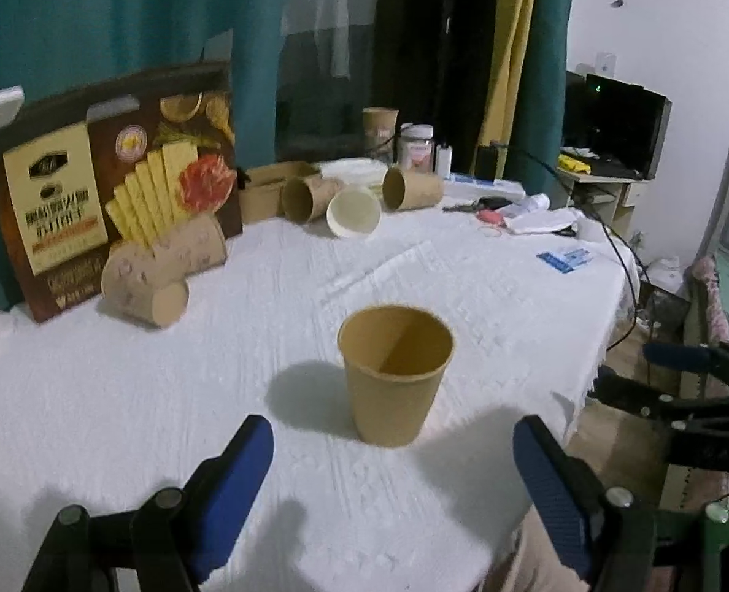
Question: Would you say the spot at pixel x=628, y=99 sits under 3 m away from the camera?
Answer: Yes.

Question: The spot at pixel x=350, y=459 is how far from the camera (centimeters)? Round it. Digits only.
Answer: 24

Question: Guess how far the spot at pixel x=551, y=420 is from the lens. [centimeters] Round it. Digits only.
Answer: 27

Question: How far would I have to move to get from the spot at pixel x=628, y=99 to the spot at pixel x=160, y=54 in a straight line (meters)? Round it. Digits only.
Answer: 1.97

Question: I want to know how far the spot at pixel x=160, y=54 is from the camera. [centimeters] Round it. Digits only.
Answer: 43

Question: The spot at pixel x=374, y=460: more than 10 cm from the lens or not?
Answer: Yes.

